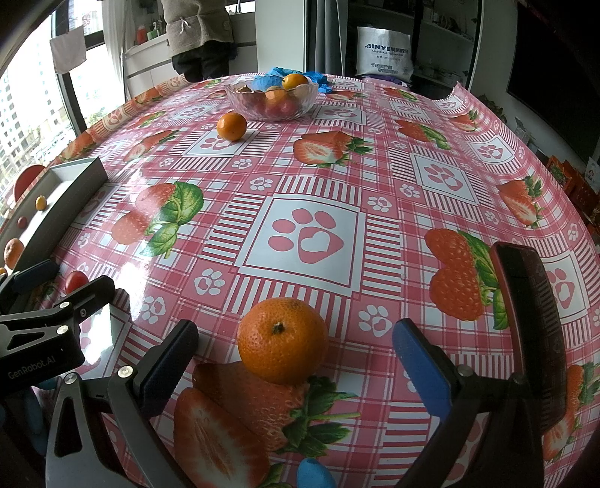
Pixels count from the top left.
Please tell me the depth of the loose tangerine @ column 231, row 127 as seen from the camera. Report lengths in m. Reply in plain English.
Somewhere near 0.214 meters.

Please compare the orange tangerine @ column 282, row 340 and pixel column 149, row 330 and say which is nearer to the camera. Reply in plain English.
The orange tangerine @ column 282, row 340, it seems.

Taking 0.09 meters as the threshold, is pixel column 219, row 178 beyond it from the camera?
Yep

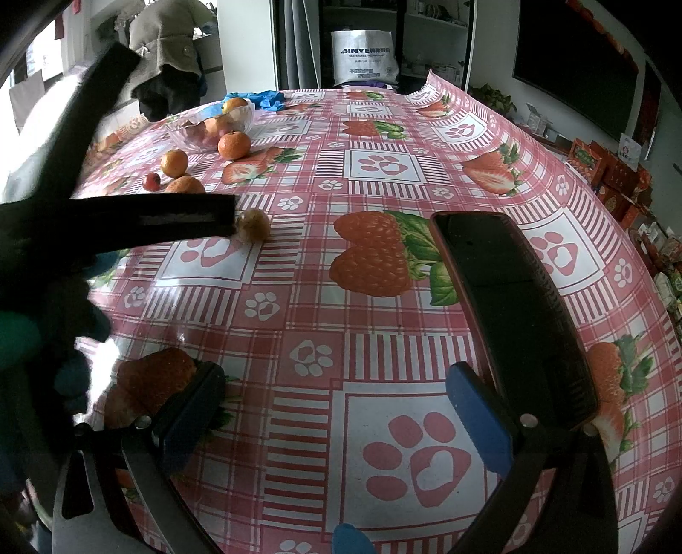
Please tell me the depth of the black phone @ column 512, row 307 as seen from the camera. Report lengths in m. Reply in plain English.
Somewhere near 0.124 meters.

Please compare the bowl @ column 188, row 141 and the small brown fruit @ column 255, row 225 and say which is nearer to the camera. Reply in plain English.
The small brown fruit, it seems.

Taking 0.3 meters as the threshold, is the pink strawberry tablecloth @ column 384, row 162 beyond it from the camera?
Nope

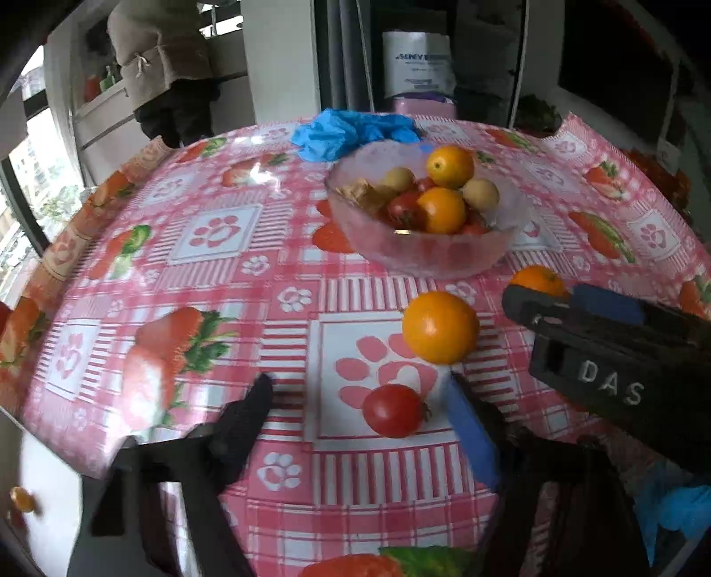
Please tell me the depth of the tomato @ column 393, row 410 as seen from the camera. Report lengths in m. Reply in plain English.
Somewhere near 0.100 meters.

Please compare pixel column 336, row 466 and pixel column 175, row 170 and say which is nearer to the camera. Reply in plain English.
Pixel column 336, row 466, it seems.

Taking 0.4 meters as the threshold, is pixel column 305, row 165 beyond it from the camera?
Nope

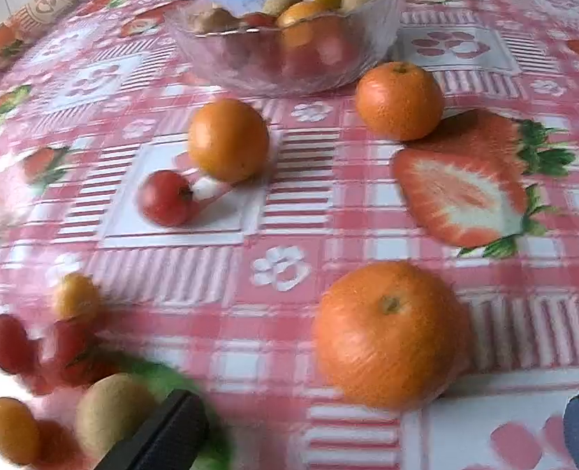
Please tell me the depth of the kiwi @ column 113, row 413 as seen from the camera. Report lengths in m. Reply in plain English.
Somewhere near 0.108 meters.

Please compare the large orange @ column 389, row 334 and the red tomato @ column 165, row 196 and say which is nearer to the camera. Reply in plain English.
The large orange, it seems.

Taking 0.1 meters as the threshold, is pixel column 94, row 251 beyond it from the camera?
Yep

